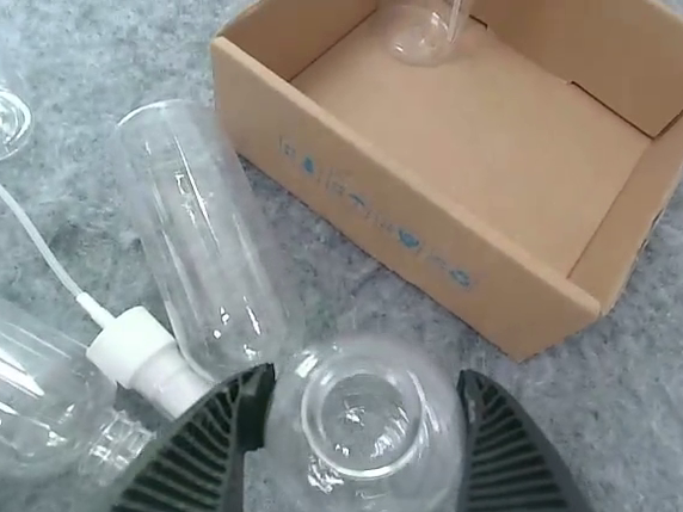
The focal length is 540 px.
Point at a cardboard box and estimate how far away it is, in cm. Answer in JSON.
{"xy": [431, 256], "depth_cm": 19.0}
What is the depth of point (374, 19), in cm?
27.6
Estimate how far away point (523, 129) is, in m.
0.266
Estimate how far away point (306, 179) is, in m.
0.206
